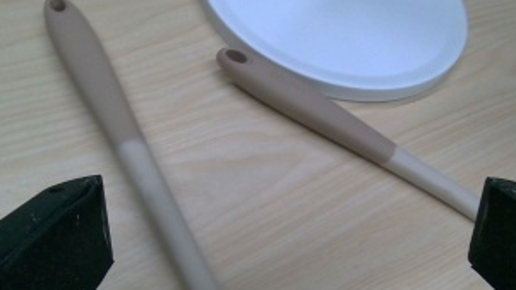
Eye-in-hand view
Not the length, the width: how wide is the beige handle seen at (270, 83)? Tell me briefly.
About 0.8 inches, judging by the image.

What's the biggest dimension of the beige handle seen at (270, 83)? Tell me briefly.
Probably 4.6 inches.

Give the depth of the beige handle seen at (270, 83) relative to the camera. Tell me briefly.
About 8.5 inches.

